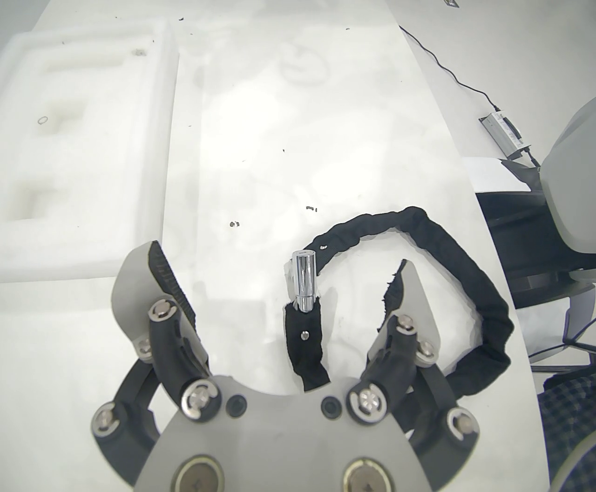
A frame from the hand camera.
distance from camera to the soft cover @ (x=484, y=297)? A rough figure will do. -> 200 mm
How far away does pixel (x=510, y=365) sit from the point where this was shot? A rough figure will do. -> 199 mm
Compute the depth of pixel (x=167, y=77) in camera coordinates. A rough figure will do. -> 243 mm
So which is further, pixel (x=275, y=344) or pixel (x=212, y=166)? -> pixel (x=212, y=166)
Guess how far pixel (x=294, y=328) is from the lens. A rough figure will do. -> 180 mm
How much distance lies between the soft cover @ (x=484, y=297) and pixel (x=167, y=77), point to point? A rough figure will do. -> 405 mm
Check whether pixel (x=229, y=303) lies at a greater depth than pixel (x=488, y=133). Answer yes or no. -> no
